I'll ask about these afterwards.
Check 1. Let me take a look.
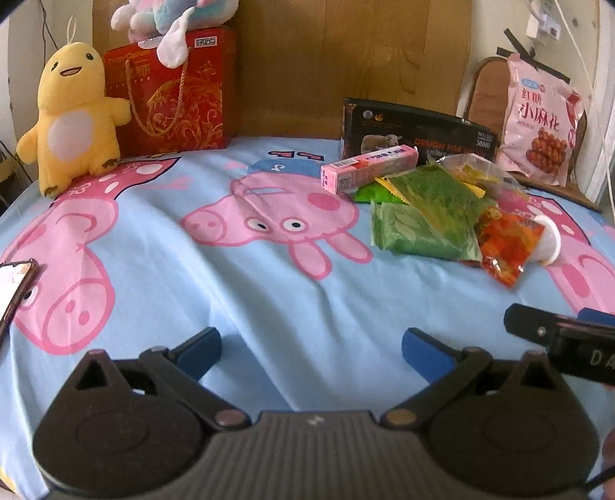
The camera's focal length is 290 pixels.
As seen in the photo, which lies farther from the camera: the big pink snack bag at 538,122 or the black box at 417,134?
big pink snack bag

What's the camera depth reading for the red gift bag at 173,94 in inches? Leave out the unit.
14.1

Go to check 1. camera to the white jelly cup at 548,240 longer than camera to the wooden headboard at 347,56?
no

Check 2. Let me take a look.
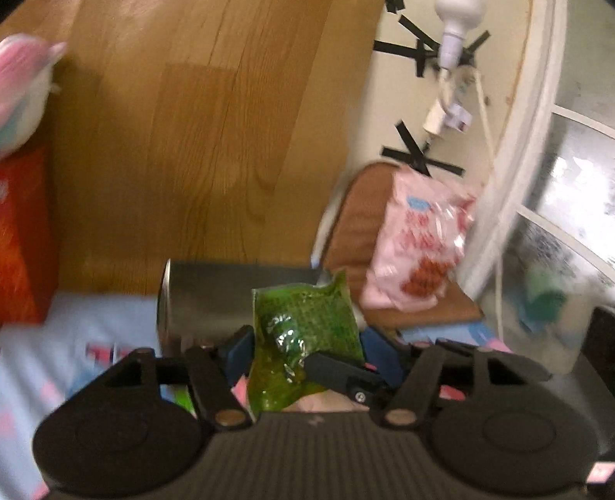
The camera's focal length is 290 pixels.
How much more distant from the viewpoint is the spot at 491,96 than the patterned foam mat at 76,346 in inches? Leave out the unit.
9.2

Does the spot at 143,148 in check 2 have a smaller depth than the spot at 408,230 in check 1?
no

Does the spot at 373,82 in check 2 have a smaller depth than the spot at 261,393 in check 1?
no

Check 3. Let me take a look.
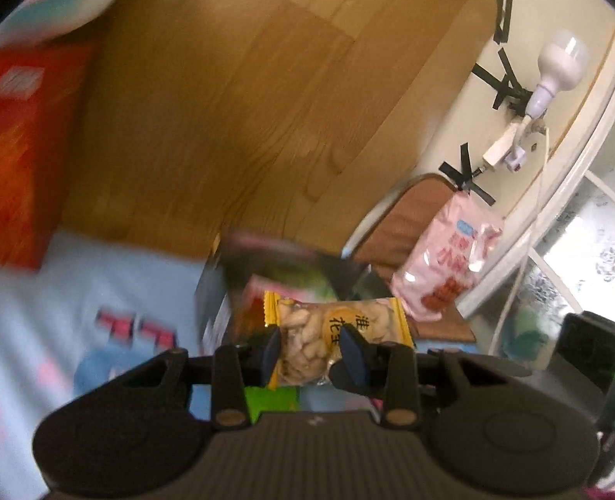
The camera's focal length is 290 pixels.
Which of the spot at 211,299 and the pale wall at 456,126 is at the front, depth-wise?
spot at 211,299

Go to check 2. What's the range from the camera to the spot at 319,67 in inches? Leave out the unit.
12.5

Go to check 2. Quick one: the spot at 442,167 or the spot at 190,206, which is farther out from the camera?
spot at 442,167

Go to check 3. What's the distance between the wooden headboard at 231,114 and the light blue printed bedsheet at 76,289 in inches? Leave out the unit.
9.1

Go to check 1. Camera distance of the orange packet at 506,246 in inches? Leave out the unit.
7.5

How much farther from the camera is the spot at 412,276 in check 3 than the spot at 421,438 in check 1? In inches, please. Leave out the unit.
15.7

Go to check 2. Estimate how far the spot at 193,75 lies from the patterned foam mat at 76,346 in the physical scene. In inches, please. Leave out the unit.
13.4

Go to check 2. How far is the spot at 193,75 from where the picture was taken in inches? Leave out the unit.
10.9

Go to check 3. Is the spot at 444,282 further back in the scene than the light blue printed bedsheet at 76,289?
yes

